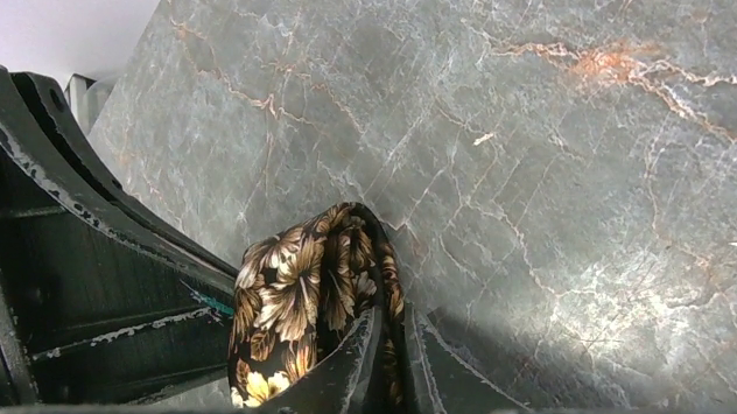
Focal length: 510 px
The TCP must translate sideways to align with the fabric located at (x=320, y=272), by 2.0 cm left.
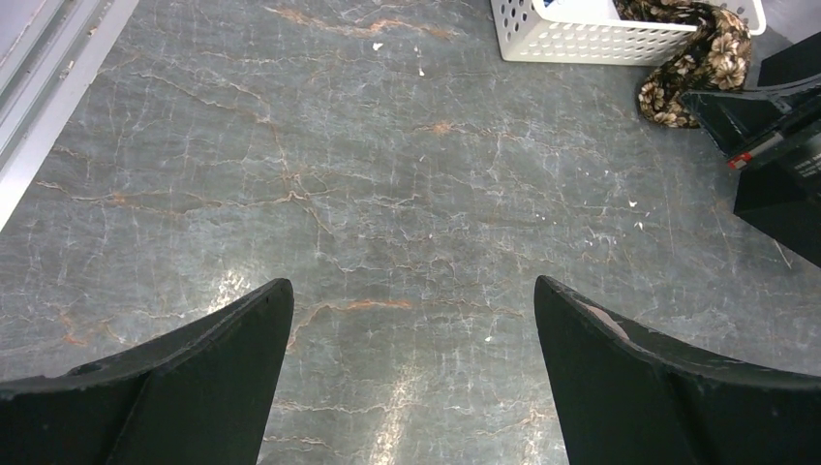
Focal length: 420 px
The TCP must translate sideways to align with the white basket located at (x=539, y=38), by 11.8 cm right.
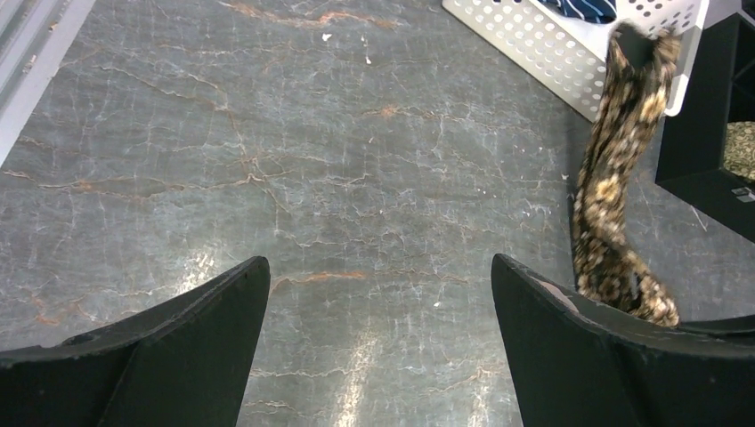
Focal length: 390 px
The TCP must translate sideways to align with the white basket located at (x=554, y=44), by 18.6 cm right.
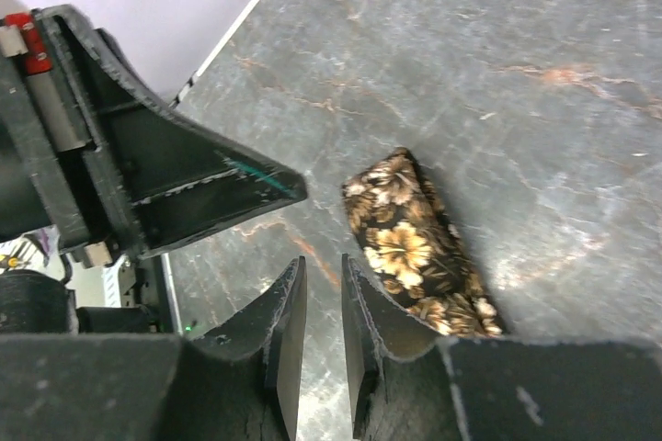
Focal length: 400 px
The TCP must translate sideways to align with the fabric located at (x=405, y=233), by 3.9 cm right.
